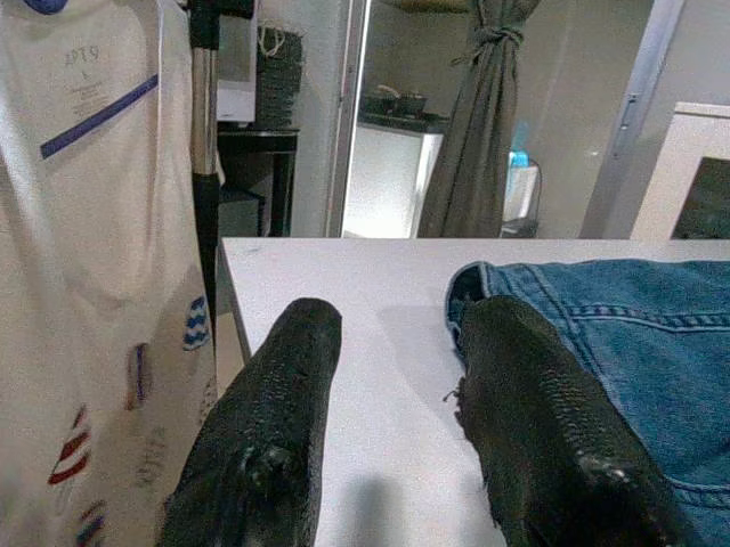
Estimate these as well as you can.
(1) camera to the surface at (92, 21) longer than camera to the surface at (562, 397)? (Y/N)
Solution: Y
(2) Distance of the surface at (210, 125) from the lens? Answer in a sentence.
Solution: It's 49.3 cm away.
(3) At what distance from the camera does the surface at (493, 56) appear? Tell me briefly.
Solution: About 119.1 cm from the camera.
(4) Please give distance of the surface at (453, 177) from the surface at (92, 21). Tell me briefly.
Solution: Somewhere around 105.1 cm.
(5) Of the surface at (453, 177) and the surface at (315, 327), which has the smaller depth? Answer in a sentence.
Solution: It's the surface at (315, 327).
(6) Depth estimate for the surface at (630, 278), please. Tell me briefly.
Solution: 23.4 cm or so.
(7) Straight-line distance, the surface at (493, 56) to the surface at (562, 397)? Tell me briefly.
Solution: 129.7 cm or so.
